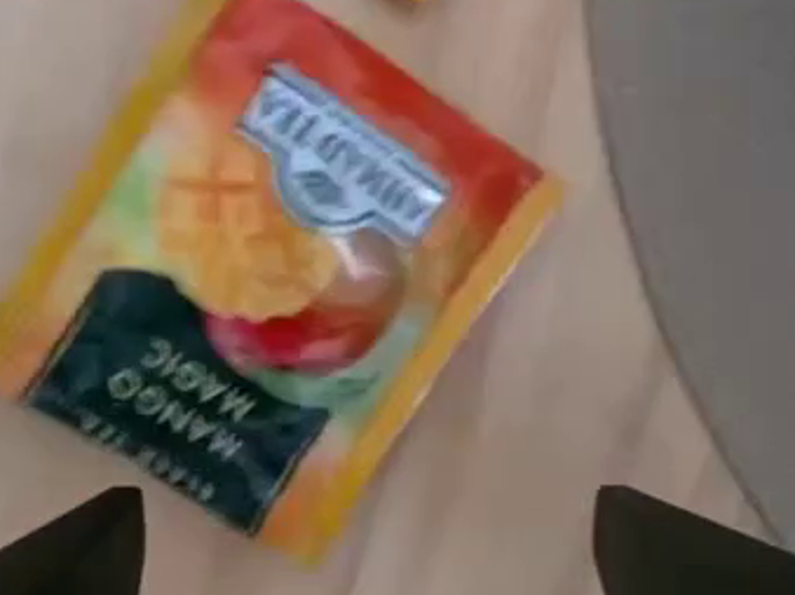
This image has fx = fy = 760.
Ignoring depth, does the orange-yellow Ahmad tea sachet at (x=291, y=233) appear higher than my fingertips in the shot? Yes.
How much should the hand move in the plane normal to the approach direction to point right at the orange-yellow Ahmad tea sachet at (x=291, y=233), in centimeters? 1.2 cm left, 3.9 cm up.
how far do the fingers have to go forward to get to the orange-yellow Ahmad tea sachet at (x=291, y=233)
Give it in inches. 0.8 in.
